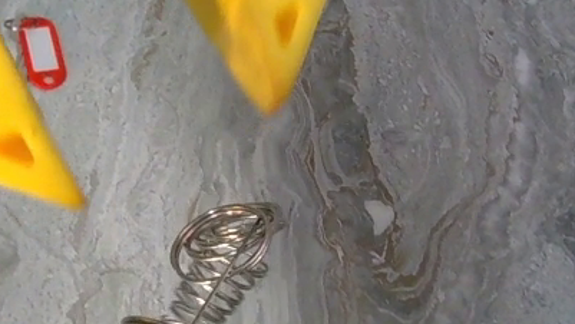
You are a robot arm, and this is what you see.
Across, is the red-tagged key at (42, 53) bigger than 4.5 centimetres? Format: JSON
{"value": false}
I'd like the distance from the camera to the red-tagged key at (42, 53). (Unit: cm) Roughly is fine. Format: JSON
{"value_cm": 33}
